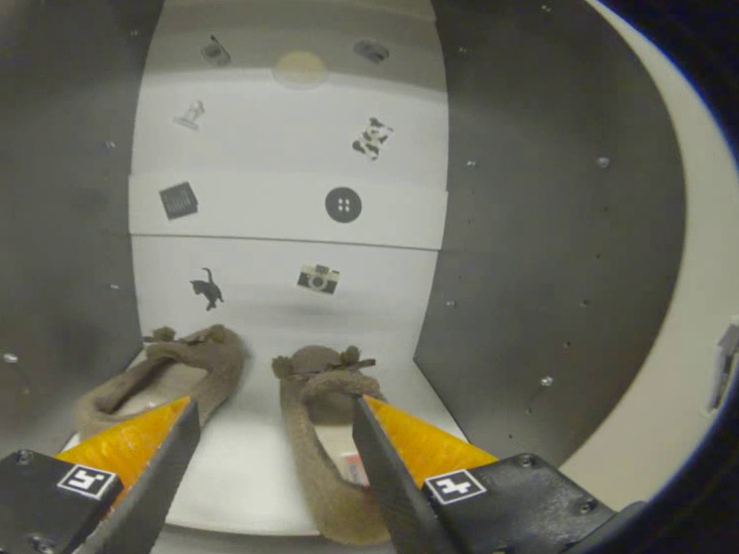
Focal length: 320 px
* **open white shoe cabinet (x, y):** (x=527, y=246)
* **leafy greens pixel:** Not in this picture.
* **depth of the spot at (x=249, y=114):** 0.271 m.
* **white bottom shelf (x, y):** (x=239, y=474)
